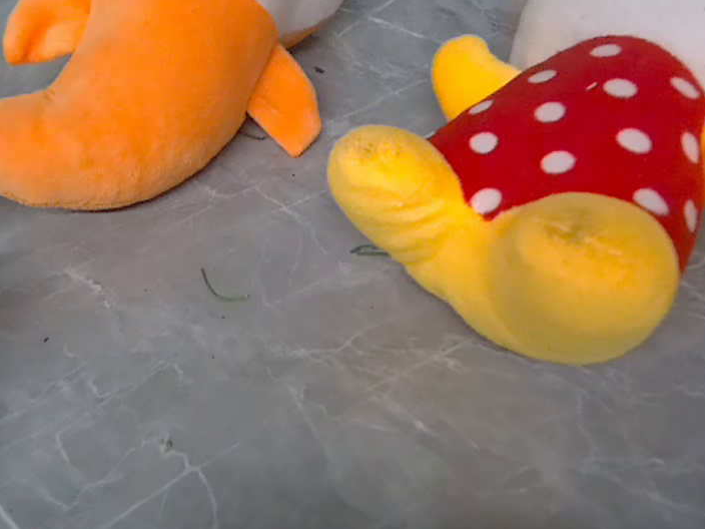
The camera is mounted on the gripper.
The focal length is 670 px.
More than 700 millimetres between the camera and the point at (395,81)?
no
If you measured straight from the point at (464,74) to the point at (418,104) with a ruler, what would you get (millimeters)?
53
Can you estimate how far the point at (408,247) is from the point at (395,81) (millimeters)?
138
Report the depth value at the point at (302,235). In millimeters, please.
254
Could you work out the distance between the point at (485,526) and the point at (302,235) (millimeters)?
114
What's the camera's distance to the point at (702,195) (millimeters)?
207
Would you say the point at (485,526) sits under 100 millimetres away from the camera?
no
